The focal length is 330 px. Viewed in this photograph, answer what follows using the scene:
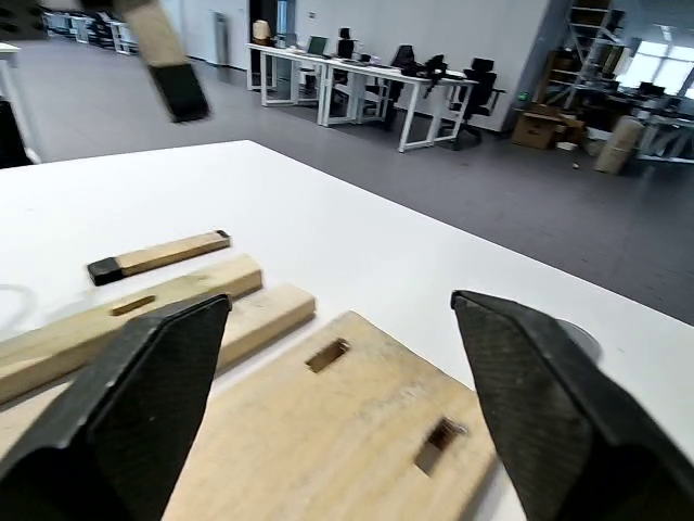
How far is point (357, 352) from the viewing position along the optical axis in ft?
0.779

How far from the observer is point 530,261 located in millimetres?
426

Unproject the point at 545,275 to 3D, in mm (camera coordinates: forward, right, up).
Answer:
(403, 247, 7)

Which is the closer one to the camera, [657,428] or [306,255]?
[657,428]

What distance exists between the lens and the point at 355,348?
239mm

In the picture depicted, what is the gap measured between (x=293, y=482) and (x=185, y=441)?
0.362 ft

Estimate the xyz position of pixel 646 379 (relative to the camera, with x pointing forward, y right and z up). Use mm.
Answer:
(283, 262, -85)

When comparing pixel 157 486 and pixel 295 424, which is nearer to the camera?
pixel 157 486

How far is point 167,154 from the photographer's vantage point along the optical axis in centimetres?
59.2

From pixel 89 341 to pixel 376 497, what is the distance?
0.208 meters

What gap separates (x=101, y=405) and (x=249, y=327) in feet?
0.660

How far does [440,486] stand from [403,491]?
0.020 metres

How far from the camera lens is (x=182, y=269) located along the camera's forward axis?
33.2 cm

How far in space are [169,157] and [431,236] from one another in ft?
1.554

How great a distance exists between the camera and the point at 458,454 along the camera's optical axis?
0.608 ft

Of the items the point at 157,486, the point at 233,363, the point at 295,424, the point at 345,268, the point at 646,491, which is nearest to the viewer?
the point at 646,491

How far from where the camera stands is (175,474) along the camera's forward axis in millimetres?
70

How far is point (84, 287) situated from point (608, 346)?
48.9 cm

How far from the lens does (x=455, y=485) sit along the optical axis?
0.171 meters

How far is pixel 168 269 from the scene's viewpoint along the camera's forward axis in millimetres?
329

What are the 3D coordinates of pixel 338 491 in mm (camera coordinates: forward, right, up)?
(163, -3, -104)

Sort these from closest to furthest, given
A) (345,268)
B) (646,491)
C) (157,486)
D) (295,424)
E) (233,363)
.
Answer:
(646,491)
(157,486)
(295,424)
(233,363)
(345,268)

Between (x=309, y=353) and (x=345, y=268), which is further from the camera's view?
(x=345, y=268)
